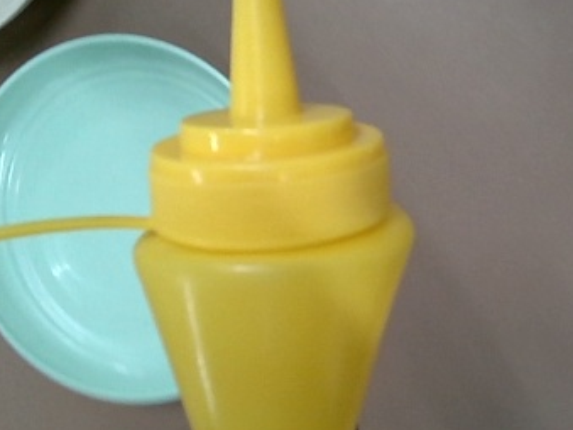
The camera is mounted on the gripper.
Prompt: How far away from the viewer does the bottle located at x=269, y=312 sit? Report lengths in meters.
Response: 0.081 meters

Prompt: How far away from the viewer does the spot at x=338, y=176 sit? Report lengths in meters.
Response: 0.083 meters

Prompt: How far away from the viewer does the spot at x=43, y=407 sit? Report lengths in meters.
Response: 0.422 meters

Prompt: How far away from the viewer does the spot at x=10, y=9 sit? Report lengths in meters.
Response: 0.377 meters

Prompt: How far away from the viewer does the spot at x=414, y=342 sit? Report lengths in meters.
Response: 0.352 meters

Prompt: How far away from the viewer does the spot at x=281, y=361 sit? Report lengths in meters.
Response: 0.084 meters

